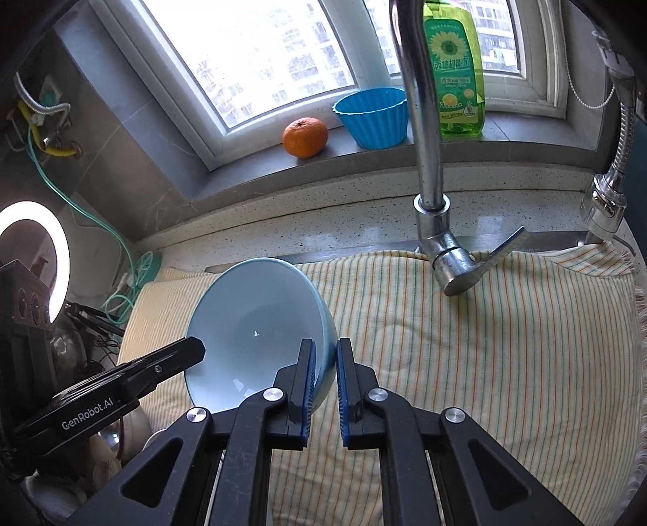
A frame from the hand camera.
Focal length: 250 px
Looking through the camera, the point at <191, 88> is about 32.8 cm away.
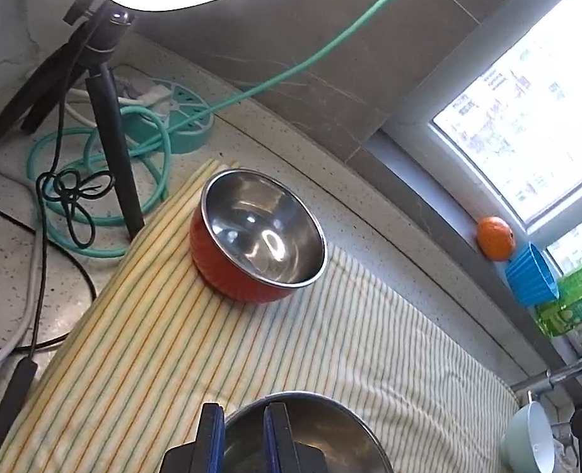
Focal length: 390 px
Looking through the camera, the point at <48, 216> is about 27.3 cm away.
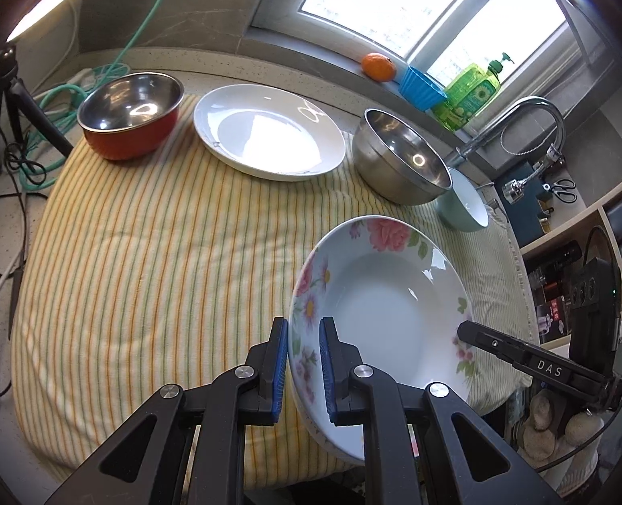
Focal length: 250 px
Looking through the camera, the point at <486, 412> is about 25.9 cm away.
